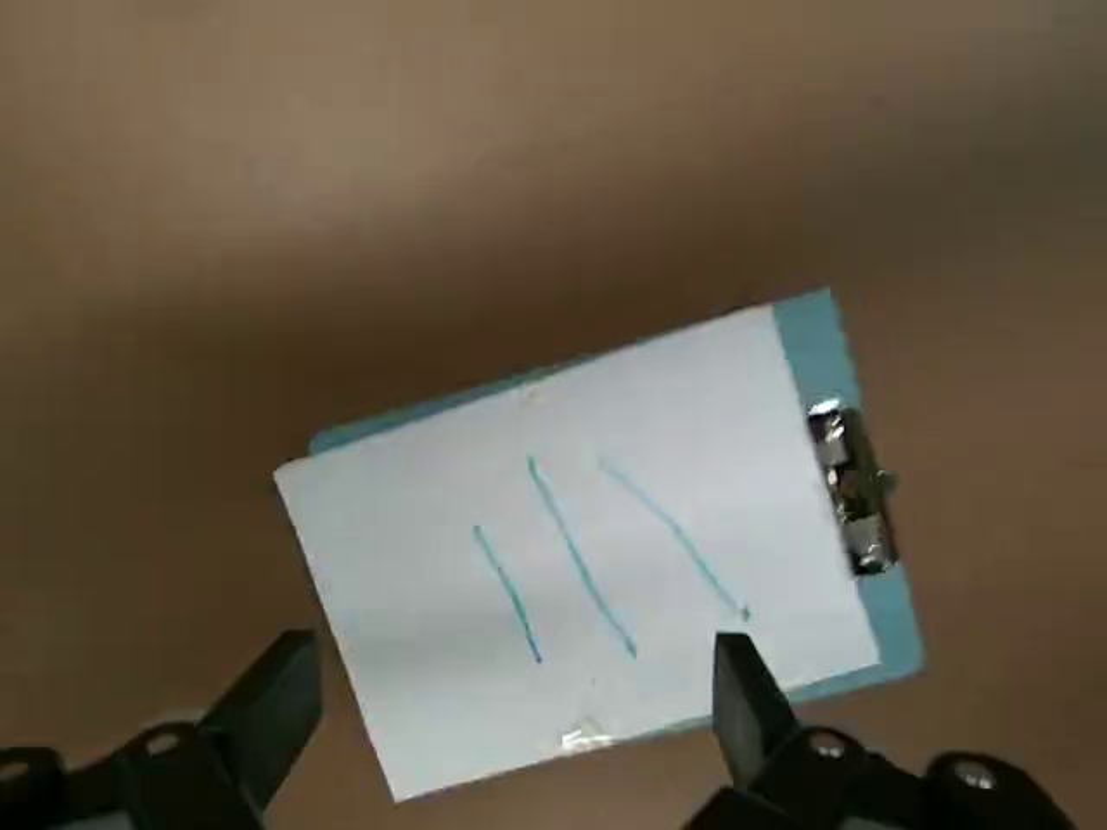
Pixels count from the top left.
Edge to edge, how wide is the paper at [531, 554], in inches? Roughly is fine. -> About 12 inches.
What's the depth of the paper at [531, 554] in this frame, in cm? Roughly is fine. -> About 39 centimetres.
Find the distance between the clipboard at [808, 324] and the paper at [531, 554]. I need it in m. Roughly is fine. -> About 0.20 metres.
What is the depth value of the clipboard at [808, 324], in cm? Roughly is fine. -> About 37 centimetres.
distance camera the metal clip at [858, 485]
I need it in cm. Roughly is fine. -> About 37 centimetres.
